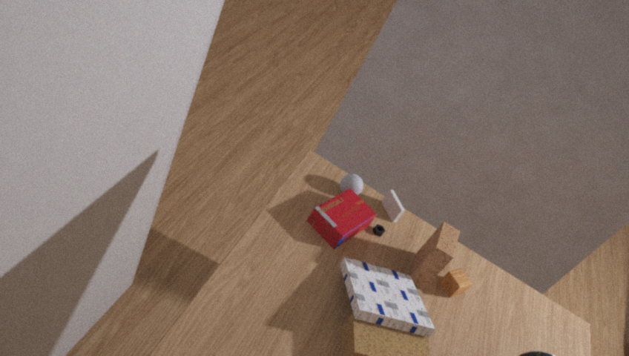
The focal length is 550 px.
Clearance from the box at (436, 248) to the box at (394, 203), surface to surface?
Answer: roughly 7.1 centimeters
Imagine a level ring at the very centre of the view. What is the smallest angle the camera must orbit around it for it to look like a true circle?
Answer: roughly 51 degrees
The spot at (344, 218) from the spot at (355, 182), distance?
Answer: roughly 9.9 centimeters
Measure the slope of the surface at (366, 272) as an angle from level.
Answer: roughly 19 degrees
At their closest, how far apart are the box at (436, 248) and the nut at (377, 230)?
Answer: roughly 6.9 centimeters
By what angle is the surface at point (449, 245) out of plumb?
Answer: roughly 90 degrees
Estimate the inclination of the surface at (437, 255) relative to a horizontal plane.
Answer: roughly 90 degrees
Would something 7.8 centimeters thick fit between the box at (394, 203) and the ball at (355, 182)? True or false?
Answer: false
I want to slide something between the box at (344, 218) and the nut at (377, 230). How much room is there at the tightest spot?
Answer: roughly 0.9 centimeters
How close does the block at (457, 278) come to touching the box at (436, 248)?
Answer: roughly 2.2 centimeters
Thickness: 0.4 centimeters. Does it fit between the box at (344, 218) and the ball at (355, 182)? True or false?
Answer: true
